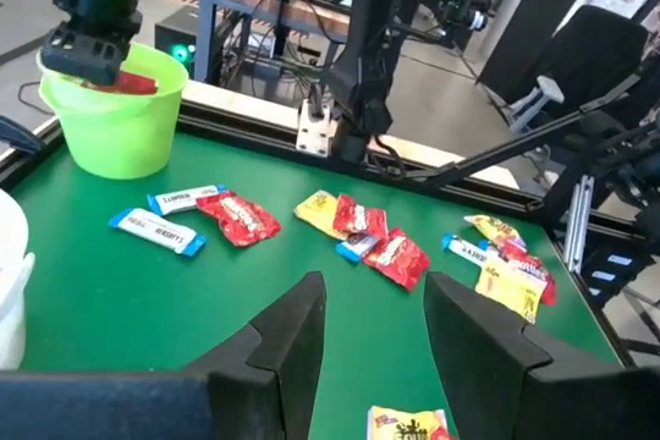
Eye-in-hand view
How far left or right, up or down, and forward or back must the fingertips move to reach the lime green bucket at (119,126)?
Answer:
Left by 250 millimeters, then up by 10 millimeters, then forward by 331 millimeters.
